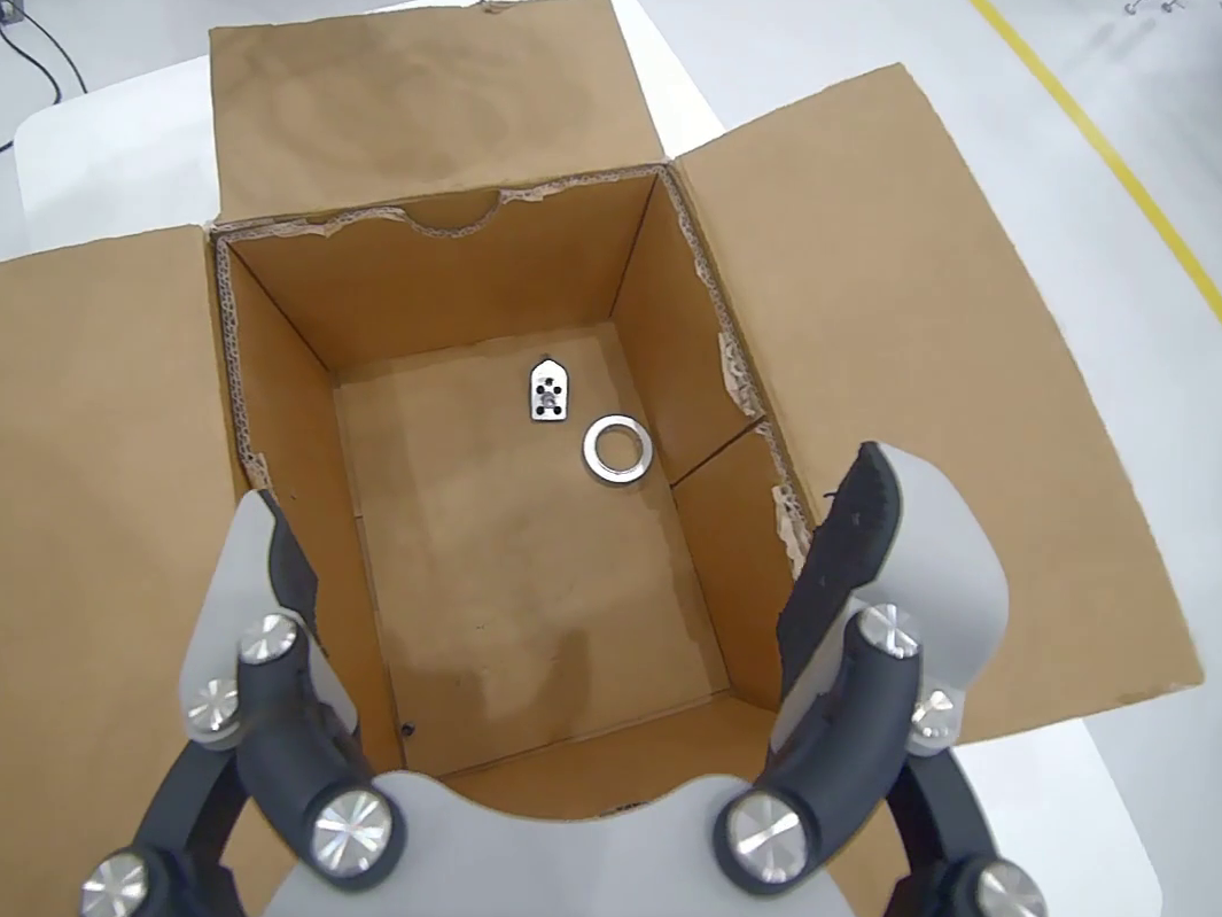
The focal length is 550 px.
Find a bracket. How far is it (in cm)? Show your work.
Position in the image: (546, 390)
Endpoints: (549, 357), (549, 421)
Size in pixels = 421 − 357 = 64 px
Real size ≈ 4.6 cm
Distance from the camera = focal length × real size / size in pixels = 550 × 4.6 / 64 = 39.5 cm
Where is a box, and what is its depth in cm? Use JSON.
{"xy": [71, 424], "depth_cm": 21.4}
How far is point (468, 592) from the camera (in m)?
0.365
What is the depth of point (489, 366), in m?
0.408
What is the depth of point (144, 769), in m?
0.185
